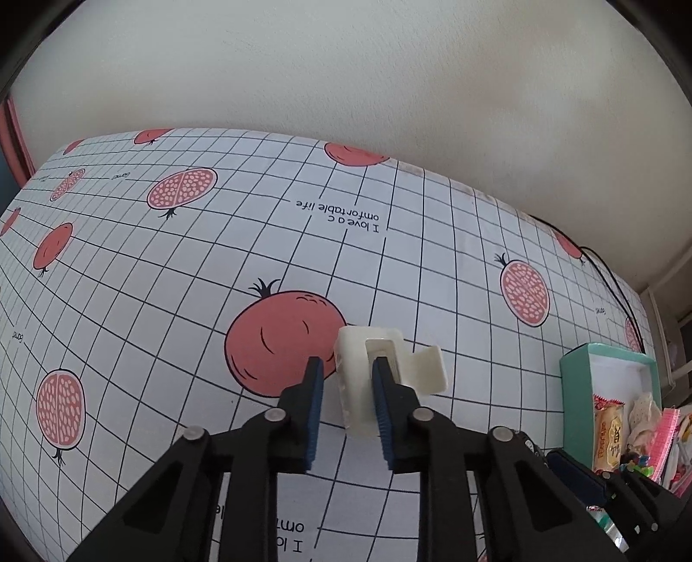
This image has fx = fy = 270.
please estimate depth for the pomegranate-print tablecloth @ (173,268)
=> approx. 15.5 centimetres
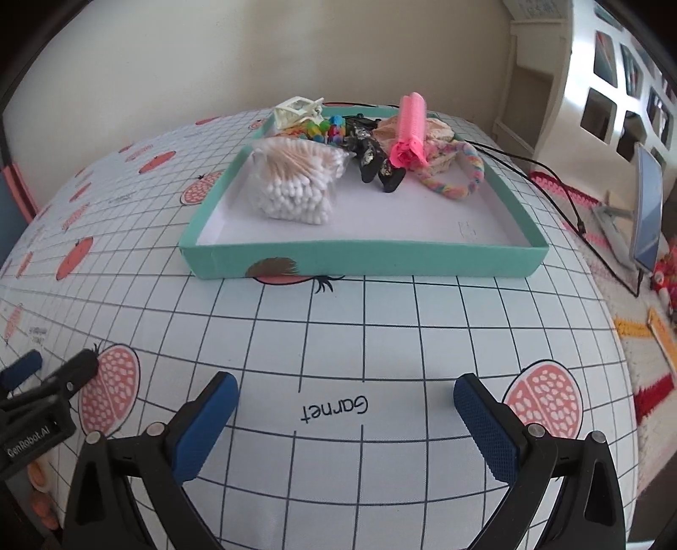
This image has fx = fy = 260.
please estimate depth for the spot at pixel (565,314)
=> approx. 13.5 centimetres
